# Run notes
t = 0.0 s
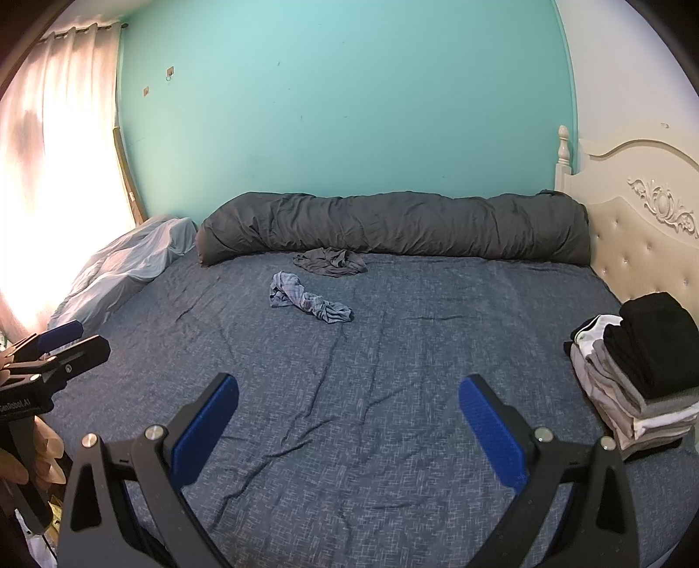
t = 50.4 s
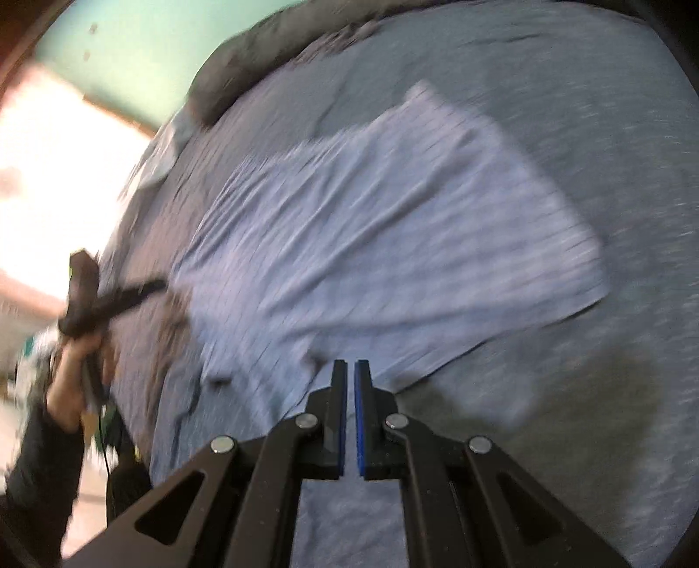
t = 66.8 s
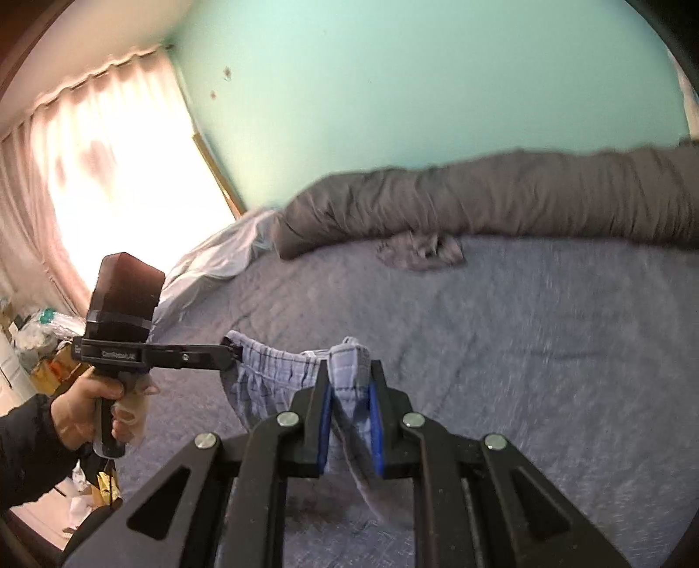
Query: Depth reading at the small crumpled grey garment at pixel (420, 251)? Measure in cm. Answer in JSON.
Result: {"result_cm": 65.0}
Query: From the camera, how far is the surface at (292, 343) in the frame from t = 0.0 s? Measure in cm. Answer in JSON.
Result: {"result_cm": 67.5}
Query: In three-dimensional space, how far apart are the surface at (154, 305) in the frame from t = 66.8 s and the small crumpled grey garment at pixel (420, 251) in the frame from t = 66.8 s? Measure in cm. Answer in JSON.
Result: {"result_cm": 58.2}
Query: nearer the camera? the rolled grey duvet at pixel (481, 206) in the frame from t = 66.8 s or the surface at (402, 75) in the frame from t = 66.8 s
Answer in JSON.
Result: {"result": "rolled grey duvet at pixel (481, 206) in the frame from t = 66.8 s"}
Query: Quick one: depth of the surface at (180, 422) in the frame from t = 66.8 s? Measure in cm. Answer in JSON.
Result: {"result_cm": 49.1}
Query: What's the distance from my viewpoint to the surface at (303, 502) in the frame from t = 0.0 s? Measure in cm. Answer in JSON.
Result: {"result_cm": 35.5}
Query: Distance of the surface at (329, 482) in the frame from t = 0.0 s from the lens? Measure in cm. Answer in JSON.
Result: {"result_cm": 38.7}
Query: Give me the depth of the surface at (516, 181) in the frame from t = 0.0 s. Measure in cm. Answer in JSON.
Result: {"result_cm": 101.4}
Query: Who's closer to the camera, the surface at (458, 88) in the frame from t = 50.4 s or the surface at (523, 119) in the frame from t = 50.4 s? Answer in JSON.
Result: {"result": "surface at (523, 119) in the frame from t = 50.4 s"}
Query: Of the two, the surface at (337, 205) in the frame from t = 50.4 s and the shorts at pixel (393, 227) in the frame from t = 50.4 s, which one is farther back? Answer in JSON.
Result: {"result": "surface at (337, 205) in the frame from t = 50.4 s"}
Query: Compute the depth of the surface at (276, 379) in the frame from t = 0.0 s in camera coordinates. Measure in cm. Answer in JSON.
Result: {"result_cm": 58.1}
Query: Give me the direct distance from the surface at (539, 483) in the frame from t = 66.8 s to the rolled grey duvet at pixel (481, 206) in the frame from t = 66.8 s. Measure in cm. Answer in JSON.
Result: {"result_cm": 68.7}
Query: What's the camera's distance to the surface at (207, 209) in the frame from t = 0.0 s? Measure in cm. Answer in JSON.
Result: {"result_cm": 149.3}
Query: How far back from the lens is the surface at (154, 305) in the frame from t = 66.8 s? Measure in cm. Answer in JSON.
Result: {"result_cm": 20.9}
